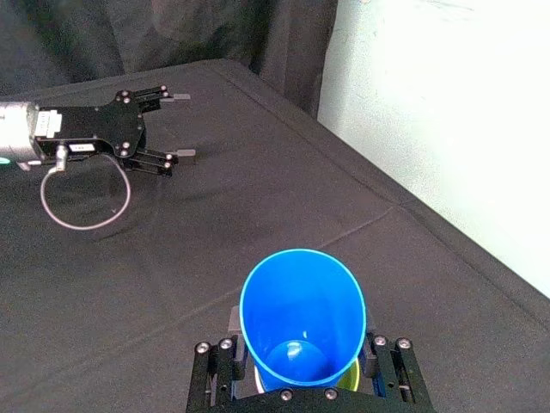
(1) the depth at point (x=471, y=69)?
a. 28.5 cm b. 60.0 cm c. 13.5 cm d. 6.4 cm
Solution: b.
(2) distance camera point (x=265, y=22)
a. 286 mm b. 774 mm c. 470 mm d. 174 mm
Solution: b.
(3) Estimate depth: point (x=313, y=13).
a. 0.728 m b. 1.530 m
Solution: a.
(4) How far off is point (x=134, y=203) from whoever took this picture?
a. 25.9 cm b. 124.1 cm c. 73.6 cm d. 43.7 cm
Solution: d.
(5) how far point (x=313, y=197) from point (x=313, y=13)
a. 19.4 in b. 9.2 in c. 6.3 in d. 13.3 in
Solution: a.
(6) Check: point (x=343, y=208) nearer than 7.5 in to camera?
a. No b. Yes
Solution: a.
